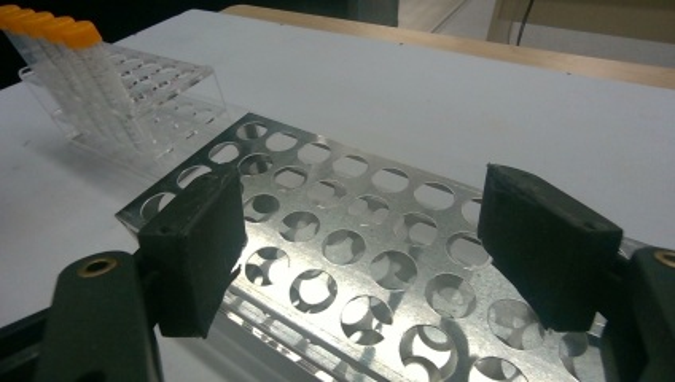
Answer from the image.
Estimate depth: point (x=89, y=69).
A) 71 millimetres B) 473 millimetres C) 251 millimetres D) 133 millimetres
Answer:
C)
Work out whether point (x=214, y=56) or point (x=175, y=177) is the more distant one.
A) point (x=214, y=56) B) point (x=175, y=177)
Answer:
A)
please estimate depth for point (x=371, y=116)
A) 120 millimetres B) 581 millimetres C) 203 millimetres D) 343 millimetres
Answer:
D)
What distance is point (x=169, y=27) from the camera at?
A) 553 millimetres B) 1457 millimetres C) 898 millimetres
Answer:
A)
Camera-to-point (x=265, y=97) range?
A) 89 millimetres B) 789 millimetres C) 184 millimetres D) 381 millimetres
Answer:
D)
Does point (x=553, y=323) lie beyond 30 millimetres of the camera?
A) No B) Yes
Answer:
B)
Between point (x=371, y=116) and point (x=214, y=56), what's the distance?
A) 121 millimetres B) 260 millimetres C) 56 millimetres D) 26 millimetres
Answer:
B)
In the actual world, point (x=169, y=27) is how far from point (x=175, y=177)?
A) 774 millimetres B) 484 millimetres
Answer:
B)
